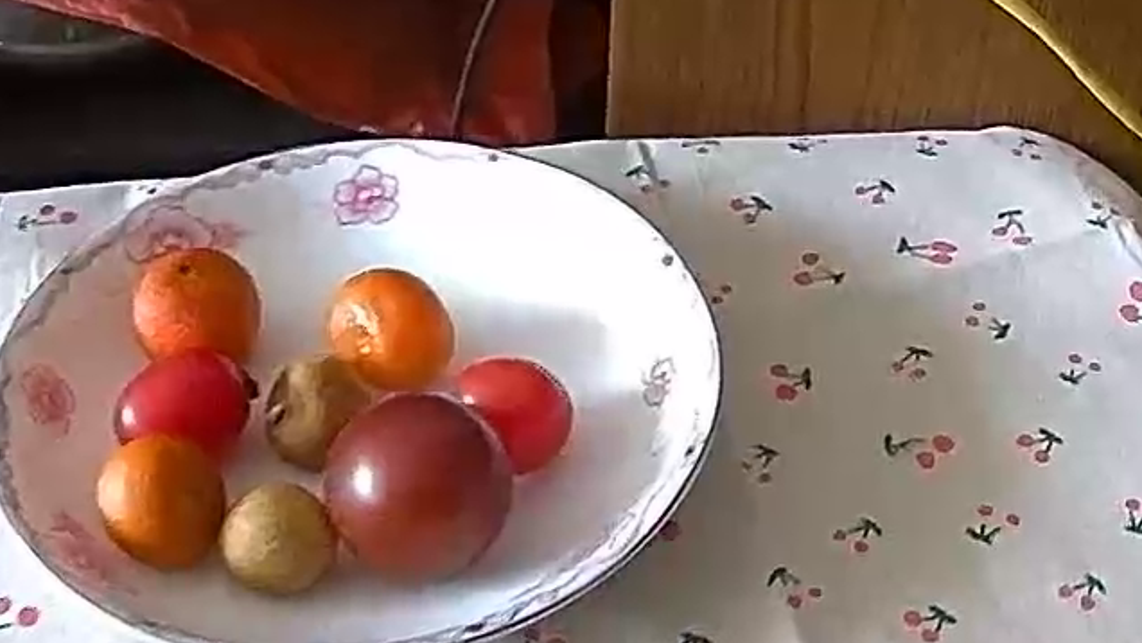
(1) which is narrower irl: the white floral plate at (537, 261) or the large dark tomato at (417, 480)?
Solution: large dark tomato
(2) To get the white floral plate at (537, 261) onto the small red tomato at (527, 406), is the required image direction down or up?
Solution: down
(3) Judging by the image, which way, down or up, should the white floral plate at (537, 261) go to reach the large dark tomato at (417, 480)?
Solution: down
